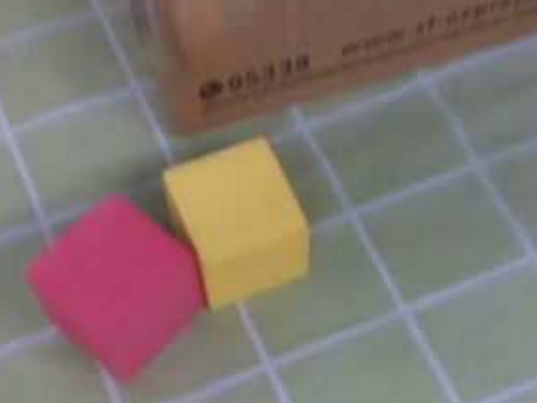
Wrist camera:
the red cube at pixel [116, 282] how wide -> 48 mm.
